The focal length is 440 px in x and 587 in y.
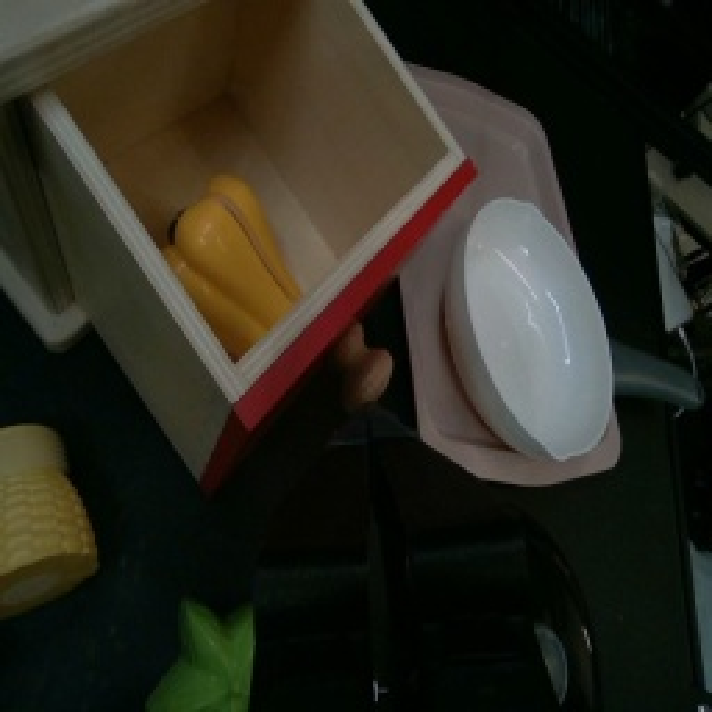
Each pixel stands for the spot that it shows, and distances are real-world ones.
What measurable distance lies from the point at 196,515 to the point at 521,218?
229 millimetres

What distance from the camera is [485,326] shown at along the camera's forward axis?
277 millimetres

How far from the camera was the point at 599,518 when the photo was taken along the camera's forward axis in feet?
0.925

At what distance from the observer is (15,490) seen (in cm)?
13.6

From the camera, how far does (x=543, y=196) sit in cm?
34.3

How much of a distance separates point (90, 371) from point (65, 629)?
0.248 feet

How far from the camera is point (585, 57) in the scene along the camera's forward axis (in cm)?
42.1

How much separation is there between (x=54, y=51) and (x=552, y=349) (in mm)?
275

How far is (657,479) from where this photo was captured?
31.3 centimetres

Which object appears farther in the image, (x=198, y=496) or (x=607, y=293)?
(x=607, y=293)

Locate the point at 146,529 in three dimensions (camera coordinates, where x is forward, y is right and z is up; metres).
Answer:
(0.176, -0.086, -0.052)

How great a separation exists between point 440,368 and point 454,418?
0.023 metres

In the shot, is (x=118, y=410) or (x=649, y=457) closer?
(x=118, y=410)

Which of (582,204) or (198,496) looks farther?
(582,204)

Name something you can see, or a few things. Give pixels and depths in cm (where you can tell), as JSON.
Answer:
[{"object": "drawer", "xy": [251, 237], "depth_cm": 17.5}, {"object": "knob", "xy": [365, 371]}, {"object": "white bowl", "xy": [538, 329], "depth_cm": 28.8}]

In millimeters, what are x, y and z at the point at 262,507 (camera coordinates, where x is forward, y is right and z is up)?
(197, -43, -50)

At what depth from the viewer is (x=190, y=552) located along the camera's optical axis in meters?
0.181

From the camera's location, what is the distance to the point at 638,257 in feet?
1.258
